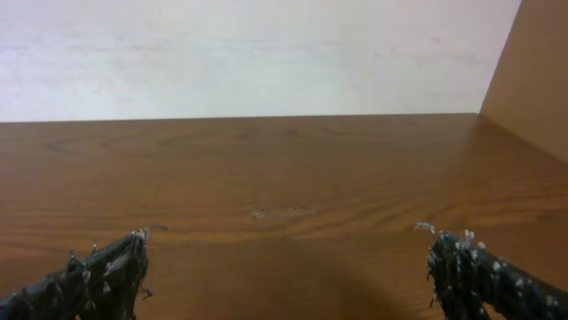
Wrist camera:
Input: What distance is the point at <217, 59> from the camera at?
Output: It's roughly 56.1 centimetres from the lens.
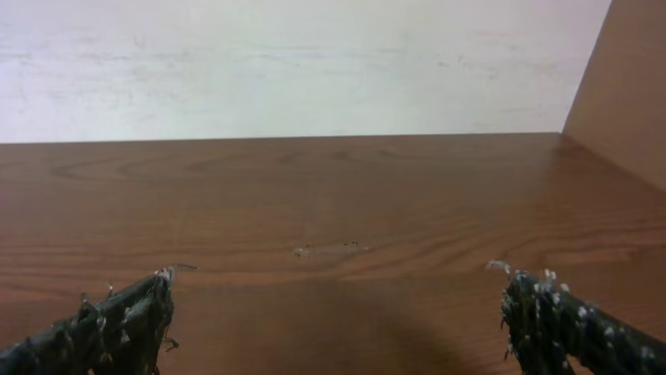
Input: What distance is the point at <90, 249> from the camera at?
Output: It's roughly 36.0 centimetres from the lens.
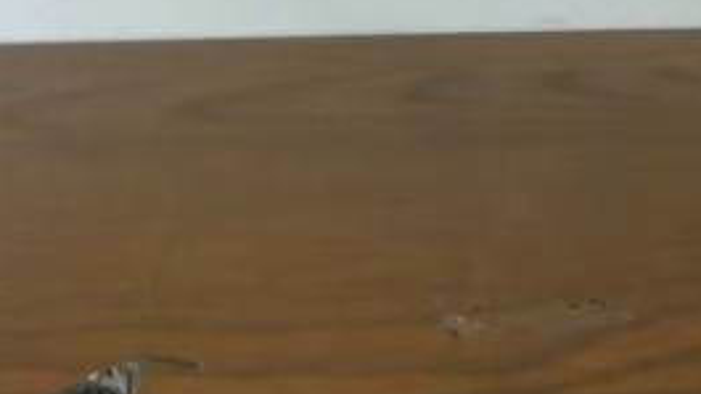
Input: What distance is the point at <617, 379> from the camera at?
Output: It's roughly 32.6 centimetres from the lens.
